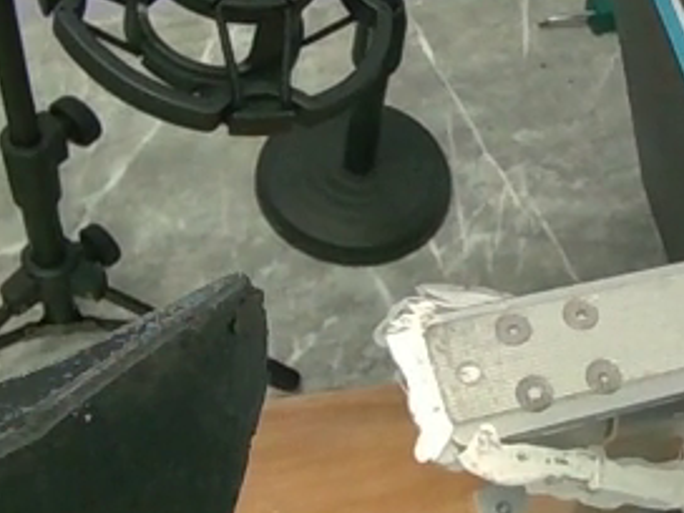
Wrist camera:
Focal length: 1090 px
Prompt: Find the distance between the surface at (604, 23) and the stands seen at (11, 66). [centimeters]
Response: 43.6cm

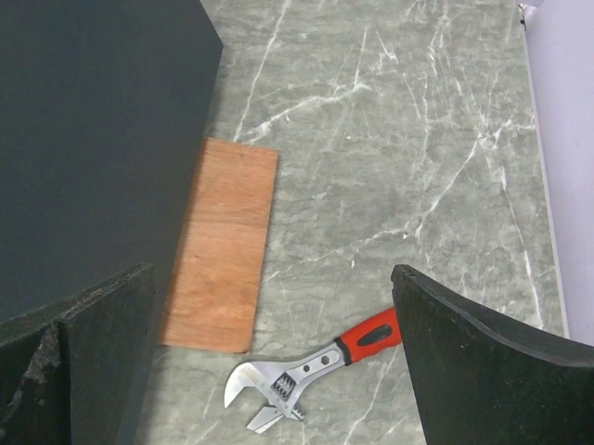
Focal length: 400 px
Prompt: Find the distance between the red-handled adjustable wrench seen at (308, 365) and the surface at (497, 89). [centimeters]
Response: 44.5cm

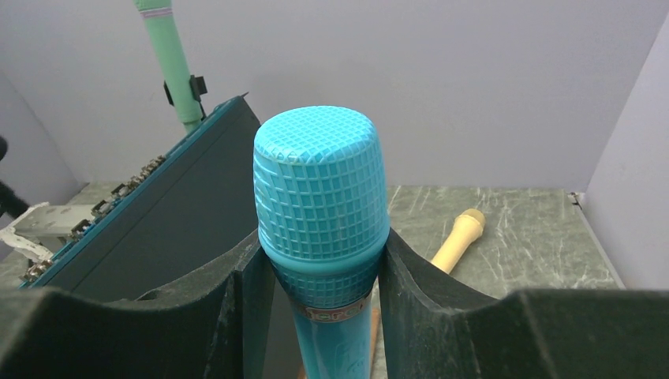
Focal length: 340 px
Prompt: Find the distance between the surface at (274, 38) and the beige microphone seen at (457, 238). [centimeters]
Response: 46.0cm

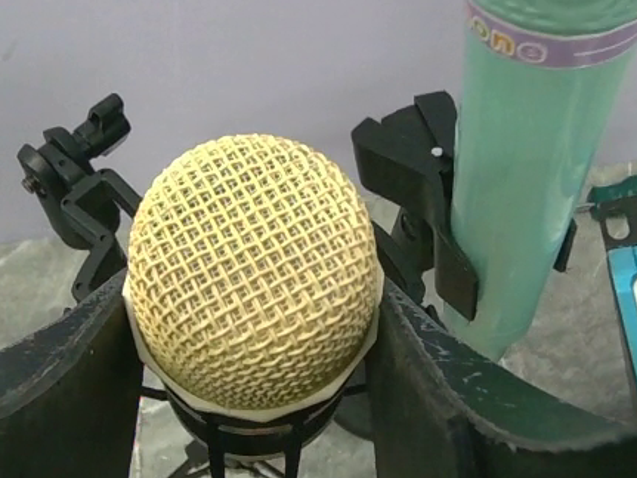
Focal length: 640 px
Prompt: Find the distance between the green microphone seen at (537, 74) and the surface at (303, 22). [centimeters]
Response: 26.9cm

